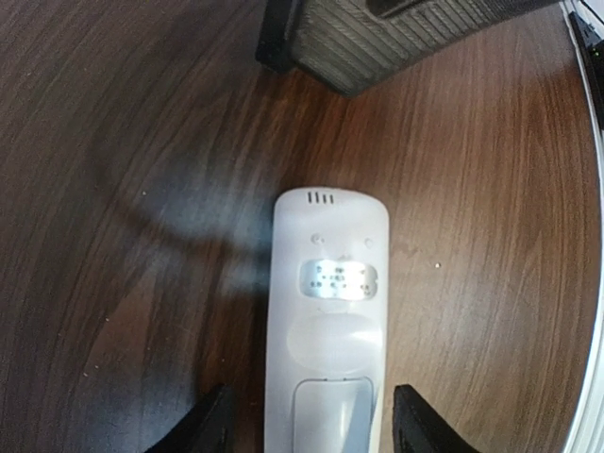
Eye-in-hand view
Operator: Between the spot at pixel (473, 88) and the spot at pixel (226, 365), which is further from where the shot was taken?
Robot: spot at pixel (473, 88)
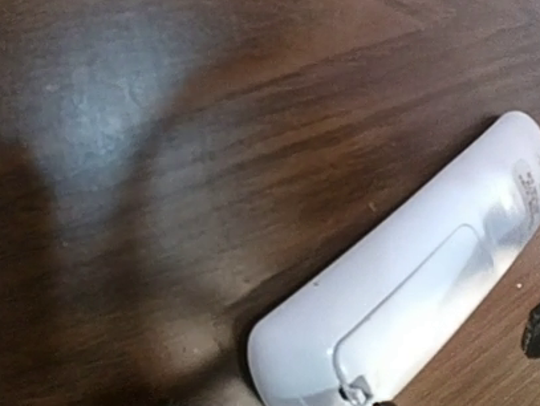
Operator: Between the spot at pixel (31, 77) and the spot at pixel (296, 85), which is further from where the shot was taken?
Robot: spot at pixel (296, 85)
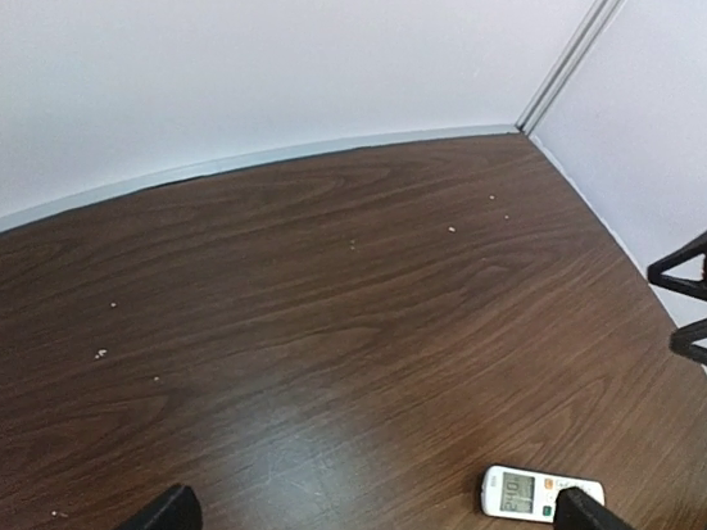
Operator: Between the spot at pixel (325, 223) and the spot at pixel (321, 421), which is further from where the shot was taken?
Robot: spot at pixel (325, 223)
